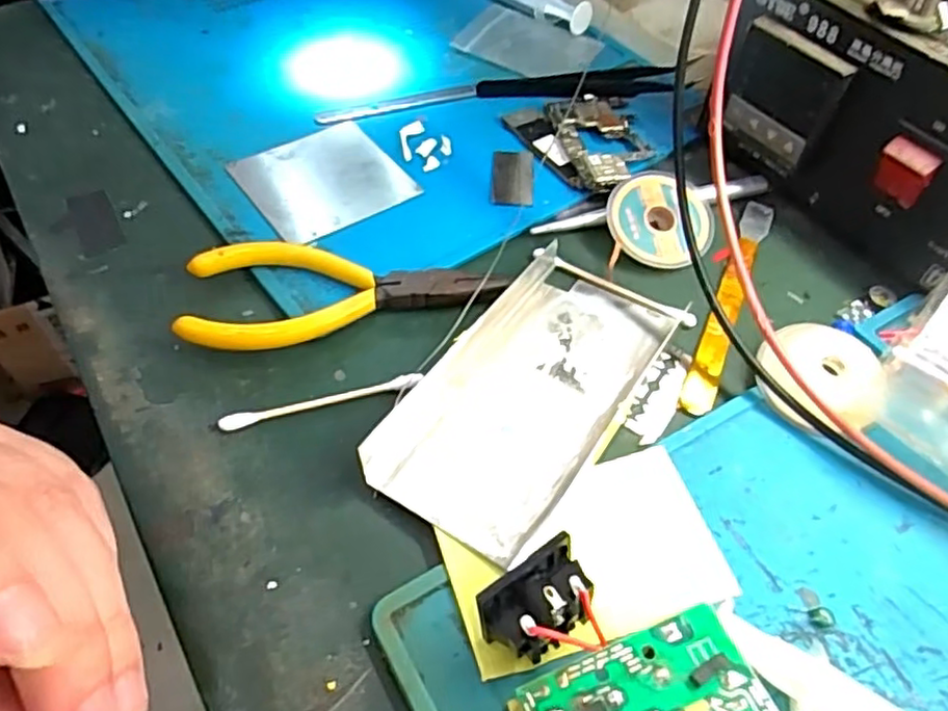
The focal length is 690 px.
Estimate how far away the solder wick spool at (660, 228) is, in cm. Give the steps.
Endpoints: (606, 220), (713, 220)
Actual span ≈ 4.6 cm
Span in the image = 713 − 606 = 107 px
Depth = focal length × actual span / span in the image = 690 × 4.6 / 107 = 29.7 cm
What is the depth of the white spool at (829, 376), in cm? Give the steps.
Endpoints: (756, 379), (885, 379)
Actual span ≈ 4.6 cm
Span in the image = 885 − 756 = 129 px
Depth = focal length × actual span / span in the image = 690 × 4.6 / 129 = 24.6 cm
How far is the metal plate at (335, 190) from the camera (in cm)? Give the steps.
Endpoints: (226, 167), (421, 193)
Actual span ≈ 9.0 cm
Span in the image = √((421 − 226)² + (193 − 167)²) = 197 px
Depth = focal length × actual span / span in the image = 690 × 9.0 / 197 = 31.5 cm
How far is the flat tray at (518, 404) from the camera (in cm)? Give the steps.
Endpoints: (620, 288), (429, 523)
Actual span ≈ 10.6 cm
Span in the image = √((620 − 429)² + (523 − 288)²) = 303 px
Depth = focal length × actual span / span in the image = 690 × 10.6 / 303 = 24.1 cm
